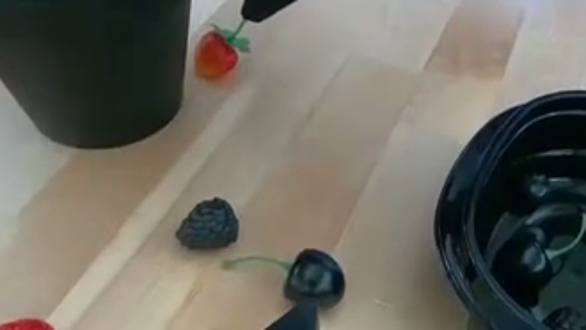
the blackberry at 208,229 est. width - 0.027 m
